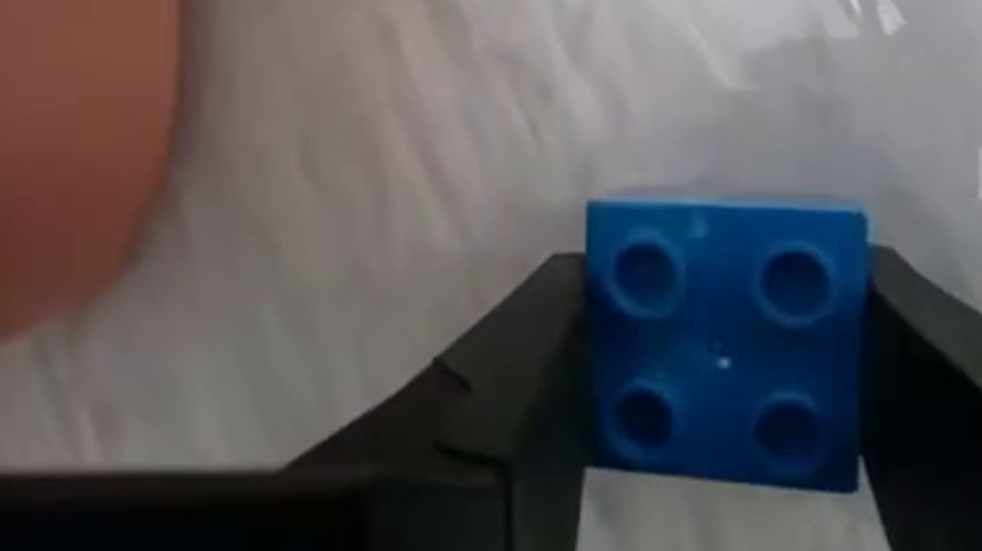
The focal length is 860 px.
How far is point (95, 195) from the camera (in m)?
0.110
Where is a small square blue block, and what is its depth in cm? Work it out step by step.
Location: (723, 276)
Edges: (718, 480), (729, 202)
Size in pixels = sqrt((729 - 718)**2 + (480 - 202)**2) = 278 px
Physical size ~ 3.0 cm
Depth = focal length * physical size / size in pixels = 860 * 3.0 / 278 = 9.3 cm
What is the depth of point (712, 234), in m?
0.092
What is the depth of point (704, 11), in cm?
11.1
